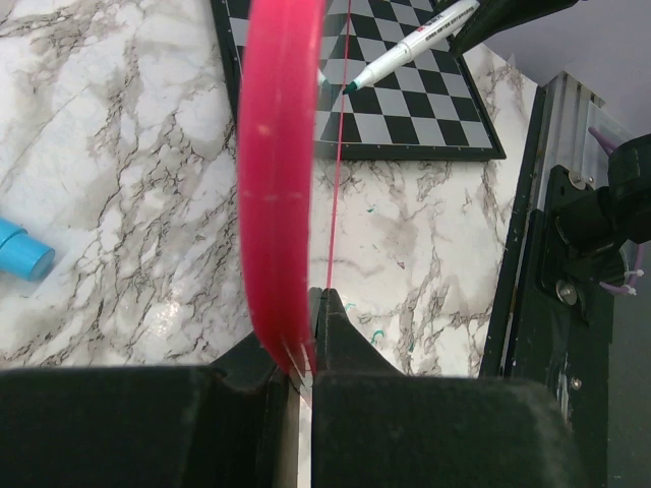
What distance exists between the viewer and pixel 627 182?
0.383 m

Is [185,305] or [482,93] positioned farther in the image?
[482,93]

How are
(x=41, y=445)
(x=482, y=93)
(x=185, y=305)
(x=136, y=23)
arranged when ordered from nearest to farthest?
(x=41, y=445) → (x=185, y=305) → (x=136, y=23) → (x=482, y=93)

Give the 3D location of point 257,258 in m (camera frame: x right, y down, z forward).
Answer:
(-0.010, 0.001, 0.059)

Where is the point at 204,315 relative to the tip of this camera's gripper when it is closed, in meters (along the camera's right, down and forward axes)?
(-0.084, 0.030, 0.144)

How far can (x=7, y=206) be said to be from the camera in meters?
0.270

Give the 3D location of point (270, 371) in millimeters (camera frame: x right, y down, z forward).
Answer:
(-11, 24, 77)

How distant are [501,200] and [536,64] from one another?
31.6cm

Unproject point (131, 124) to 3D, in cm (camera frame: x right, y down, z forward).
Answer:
(-16.2, -10.3, 32.6)

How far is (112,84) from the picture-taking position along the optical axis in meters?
0.333

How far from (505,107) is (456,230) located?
0.241m

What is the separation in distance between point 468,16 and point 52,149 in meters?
0.295

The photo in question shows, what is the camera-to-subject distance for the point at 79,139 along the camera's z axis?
1.003ft

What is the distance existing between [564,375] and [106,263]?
1.419ft

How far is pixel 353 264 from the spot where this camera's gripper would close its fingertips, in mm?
211

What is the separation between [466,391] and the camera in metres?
0.033

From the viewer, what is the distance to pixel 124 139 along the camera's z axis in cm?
31.9

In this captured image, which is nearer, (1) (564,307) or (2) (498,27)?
(2) (498,27)

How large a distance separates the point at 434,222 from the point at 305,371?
1.179ft

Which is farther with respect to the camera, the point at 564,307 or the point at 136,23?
the point at 564,307

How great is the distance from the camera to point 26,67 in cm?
31.1

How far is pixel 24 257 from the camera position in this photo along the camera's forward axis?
0.241 m

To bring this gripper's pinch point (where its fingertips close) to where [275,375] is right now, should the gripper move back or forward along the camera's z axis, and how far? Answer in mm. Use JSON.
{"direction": "back", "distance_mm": 75}

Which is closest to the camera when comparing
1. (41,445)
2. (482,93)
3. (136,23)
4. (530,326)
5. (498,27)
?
(41,445)

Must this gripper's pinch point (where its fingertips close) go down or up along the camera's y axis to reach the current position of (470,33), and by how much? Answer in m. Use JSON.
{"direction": "up", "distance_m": 0.120}

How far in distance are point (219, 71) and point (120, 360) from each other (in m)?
0.274

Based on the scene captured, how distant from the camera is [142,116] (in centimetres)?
33.3
